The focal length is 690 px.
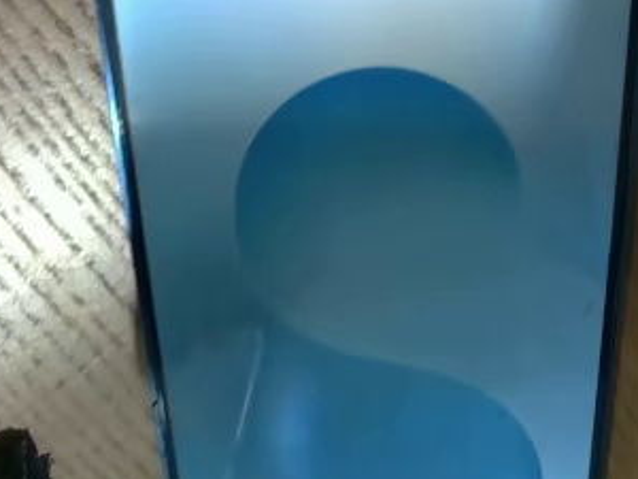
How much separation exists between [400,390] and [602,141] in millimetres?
52

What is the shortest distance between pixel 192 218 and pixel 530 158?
5.2 cm

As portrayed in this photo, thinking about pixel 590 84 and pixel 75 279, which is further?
pixel 75 279

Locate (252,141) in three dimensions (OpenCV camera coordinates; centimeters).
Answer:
(-0.9, -1.4, 10.2)

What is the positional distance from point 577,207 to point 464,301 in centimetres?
2.3

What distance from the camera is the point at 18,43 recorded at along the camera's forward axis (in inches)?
4.22

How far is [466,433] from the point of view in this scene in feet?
0.387

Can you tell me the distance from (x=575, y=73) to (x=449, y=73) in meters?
0.019

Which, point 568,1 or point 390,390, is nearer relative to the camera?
point 568,1

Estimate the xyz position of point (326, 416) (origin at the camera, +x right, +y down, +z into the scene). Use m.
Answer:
(0.002, 0.030, 0.117)

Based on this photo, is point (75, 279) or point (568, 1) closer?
point (568, 1)

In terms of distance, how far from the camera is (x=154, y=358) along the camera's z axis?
11.6cm

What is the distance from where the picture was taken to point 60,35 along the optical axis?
0.350 ft

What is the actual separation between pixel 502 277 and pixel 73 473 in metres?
0.086

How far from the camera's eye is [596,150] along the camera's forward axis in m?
0.102

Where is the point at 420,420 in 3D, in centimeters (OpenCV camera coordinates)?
(1.8, 3.1, 11.7)

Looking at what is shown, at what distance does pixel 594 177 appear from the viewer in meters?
0.103

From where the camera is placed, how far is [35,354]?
12.4 cm

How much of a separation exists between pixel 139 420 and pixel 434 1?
88 millimetres

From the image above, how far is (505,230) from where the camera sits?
0.106 m

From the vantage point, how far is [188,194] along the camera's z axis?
0.345 feet
